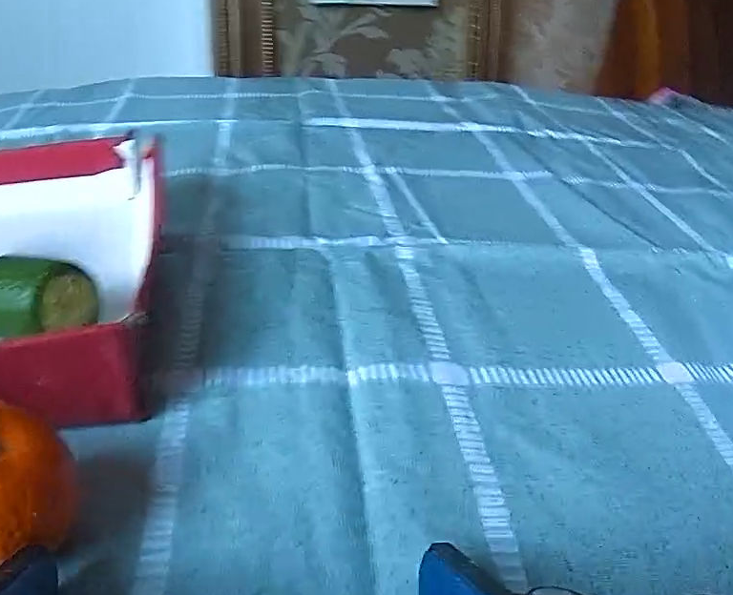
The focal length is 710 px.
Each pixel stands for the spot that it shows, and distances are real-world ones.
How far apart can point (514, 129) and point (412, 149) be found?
110 mm

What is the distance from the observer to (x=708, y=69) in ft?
3.38

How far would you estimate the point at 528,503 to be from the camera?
0.18m

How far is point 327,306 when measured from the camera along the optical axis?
0.877 ft

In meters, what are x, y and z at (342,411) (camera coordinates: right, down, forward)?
(-0.007, 0.034, 0.212)

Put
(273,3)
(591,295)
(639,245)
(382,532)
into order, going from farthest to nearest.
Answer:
(273,3) > (639,245) > (591,295) > (382,532)

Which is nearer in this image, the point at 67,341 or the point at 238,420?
the point at 67,341

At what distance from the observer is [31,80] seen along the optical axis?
807 mm

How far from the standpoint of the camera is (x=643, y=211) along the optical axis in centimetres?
39.5

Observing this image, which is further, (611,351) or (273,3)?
(273,3)

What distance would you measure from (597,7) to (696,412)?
3.333 feet

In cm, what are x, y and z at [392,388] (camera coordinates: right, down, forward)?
(0.8, 2.8, 22.4)

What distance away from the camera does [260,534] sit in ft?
0.55

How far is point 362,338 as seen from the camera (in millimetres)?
248

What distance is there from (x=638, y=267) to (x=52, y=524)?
28.0 centimetres

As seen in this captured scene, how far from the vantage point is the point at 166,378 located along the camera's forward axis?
0.724ft

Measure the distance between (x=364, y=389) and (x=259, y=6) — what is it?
71.1 cm

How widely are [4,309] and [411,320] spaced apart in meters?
0.14

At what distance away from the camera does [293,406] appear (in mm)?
213

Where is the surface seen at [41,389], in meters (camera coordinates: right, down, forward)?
(-0.091, 0.025, 0.185)

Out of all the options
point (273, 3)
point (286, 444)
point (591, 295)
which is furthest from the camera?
point (273, 3)

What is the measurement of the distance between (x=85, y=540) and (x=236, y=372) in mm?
81

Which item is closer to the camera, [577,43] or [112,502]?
[112,502]
